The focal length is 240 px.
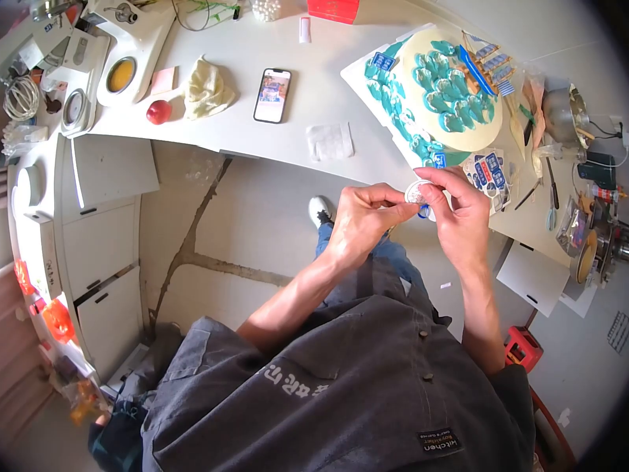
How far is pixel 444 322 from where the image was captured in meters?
0.49

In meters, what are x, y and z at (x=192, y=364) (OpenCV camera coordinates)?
(-0.140, 0.154, 0.231)

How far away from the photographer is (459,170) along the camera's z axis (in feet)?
0.83

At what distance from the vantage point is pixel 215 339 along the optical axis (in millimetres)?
283

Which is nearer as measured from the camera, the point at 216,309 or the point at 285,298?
the point at 285,298

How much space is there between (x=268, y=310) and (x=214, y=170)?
118.8cm

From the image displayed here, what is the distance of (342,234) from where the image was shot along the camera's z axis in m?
0.29

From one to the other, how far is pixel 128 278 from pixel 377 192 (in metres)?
1.64

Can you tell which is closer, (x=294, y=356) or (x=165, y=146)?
(x=294, y=356)

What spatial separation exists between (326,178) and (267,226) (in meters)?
0.45

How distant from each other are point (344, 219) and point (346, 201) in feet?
0.07

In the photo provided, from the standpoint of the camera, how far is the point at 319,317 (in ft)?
1.26

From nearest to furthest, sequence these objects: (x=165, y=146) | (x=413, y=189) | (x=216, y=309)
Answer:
(x=413, y=189) < (x=165, y=146) < (x=216, y=309)

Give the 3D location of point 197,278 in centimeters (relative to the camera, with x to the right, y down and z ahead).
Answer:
(-84.9, 31.7, 160.2)

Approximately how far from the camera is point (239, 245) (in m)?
1.46

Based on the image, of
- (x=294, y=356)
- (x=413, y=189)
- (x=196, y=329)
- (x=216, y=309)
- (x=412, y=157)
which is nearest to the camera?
(x=294, y=356)

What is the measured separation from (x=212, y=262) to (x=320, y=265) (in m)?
1.34

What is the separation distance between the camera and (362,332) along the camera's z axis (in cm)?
30.0

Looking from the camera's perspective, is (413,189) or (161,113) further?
(161,113)

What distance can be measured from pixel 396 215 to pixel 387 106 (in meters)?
0.27

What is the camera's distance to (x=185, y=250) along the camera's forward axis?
4.766 ft

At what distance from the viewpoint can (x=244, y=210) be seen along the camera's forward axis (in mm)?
1389

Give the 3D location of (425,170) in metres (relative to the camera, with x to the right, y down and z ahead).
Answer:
(0.133, -0.075, 0.257)
